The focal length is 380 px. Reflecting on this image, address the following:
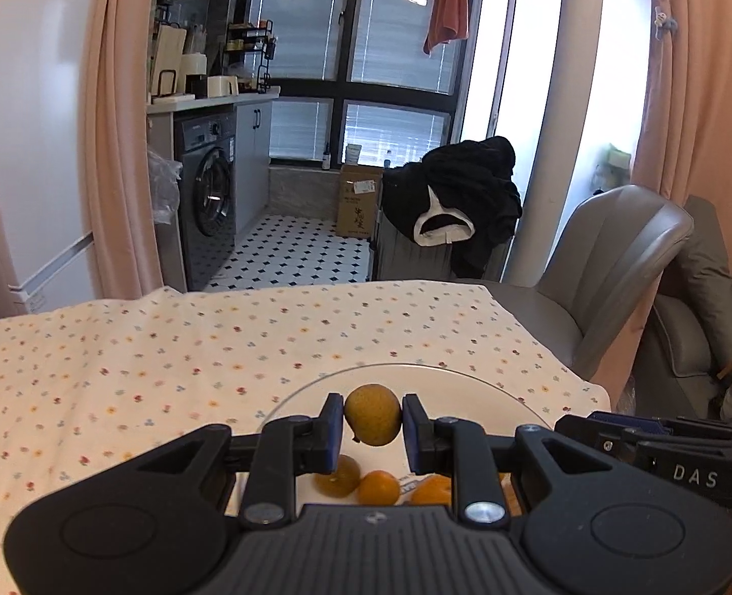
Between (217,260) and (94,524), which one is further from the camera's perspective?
(217,260)

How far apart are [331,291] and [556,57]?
1.07 m

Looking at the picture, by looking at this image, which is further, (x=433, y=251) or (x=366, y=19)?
(x=366, y=19)

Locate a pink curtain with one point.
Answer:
[120,142]

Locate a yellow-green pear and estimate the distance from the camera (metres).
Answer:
(373, 414), 0.127 metres

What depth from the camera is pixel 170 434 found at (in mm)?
232

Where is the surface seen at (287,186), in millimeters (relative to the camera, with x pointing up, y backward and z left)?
(797, -2584, 559)

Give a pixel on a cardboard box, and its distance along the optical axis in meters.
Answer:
(357,202), 2.333 meters

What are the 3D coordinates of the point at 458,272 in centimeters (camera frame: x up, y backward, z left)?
(7.9, -117.5, -29.4)

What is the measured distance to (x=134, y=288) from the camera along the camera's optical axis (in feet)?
3.39

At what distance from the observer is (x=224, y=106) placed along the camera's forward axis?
156.3cm

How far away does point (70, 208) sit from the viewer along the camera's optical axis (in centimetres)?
75.7

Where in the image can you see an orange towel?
[447,10]

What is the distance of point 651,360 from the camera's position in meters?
0.98

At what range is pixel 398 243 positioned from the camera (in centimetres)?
115.0

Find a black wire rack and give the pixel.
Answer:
(252, 50)

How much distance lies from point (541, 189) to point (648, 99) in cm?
47.8

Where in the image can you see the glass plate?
(477, 385)

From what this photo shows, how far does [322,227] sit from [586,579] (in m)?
2.58

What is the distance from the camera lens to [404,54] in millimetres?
2162

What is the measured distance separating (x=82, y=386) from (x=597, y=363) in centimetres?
102.2

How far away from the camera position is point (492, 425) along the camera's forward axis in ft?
0.81

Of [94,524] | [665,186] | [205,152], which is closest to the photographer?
[94,524]
